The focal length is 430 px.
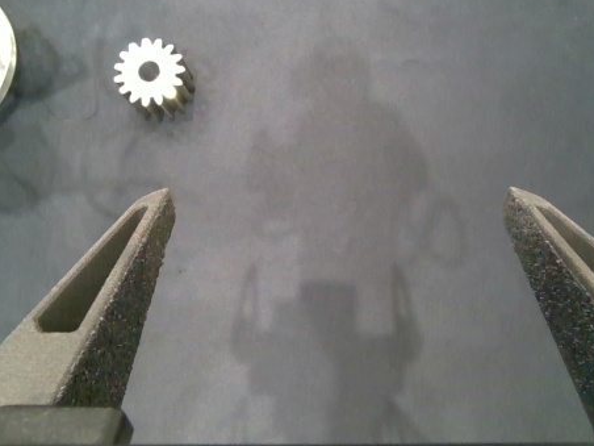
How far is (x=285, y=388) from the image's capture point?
0.301 meters

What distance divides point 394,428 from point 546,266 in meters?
0.236

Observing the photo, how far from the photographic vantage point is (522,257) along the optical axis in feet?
0.382

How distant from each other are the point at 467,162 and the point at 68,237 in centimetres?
30.1

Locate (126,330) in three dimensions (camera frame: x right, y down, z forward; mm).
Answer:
(-37, 23, 92)

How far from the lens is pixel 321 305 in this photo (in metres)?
0.307

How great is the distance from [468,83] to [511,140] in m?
0.054

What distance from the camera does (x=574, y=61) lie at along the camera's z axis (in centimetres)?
32.5

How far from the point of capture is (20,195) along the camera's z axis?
32.0 centimetres

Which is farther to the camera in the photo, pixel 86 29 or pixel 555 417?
pixel 86 29

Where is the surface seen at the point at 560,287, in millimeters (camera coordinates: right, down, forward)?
(60, 15, 96)

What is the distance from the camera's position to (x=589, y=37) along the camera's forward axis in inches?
12.87

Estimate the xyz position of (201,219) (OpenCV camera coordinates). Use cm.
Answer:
(-7.0, -0.3, 31.6)

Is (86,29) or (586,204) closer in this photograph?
(586,204)

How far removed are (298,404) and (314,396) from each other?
1.2cm

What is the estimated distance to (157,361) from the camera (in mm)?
305

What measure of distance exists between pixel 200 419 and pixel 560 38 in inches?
15.45

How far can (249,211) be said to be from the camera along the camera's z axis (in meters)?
0.316

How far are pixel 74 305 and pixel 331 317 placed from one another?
0.775 ft

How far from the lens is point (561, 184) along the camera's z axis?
1.031 ft

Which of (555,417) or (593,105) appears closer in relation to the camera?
(555,417)
